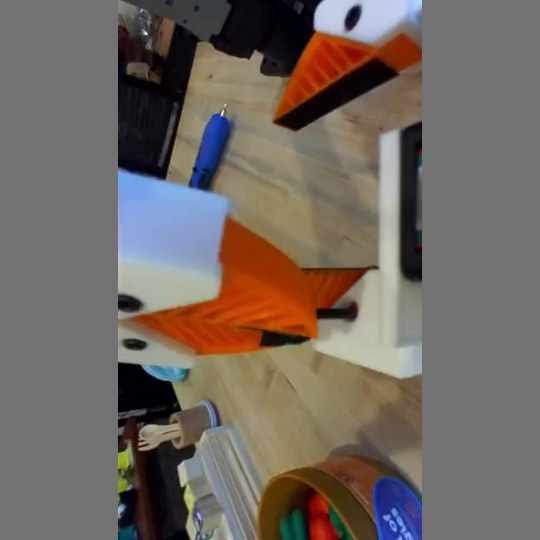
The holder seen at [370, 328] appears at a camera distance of 118 millimetres.
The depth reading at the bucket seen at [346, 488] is 245 millimetres.
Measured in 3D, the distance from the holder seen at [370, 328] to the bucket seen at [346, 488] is 199 millimetres.
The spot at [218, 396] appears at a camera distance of 569 millimetres.
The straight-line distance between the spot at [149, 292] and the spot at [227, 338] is 68 millimetres.
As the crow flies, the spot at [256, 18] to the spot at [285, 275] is 340 millimetres.
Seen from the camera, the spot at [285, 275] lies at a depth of 130 millimetres.
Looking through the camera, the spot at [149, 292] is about 105 millimetres away.
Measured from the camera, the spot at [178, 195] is 109 millimetres away.
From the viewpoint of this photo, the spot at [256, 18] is 330 millimetres away.
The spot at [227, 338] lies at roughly 164 millimetres from the camera.
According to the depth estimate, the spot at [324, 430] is 366 millimetres from the camera.
